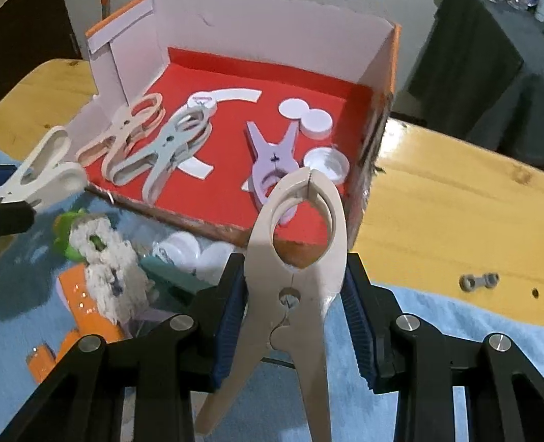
What's the distance between the blue cloth near [447, 316] and the spot at pixel [496, 137] in centimetres?
=> 45.8 centimeters
Estimate the camera's range to the spot at pixel [235, 306]. [centimetres]
=> 9.6 centimeters
Which is closer to the camera if you compare the spot at pixel [95, 13] and the blue cloth near [447, 316]?
=> the blue cloth near [447, 316]
Between the spot at pixel [428, 51] and the small grey link near [477, 281], what's closest to the camera?
=> the small grey link near [477, 281]
Would you say the spot at pixel [496, 137] sits under 70 centimeters away from the camera? Reply YES or NO.
=> YES
In this picture, how far from the camera is the spot at pixel [96, 179] in centimetres?
=> 26.1 centimeters
I need to know: is the spot at pixel [107, 20] nearer the camera than the spot at pixel [98, 4] is? Reply YES or NO.
=> YES
Distance between the spot at pixel [107, 20] and the small grey link near [477, 281] please
[centimetres]
=> 41.7 centimeters
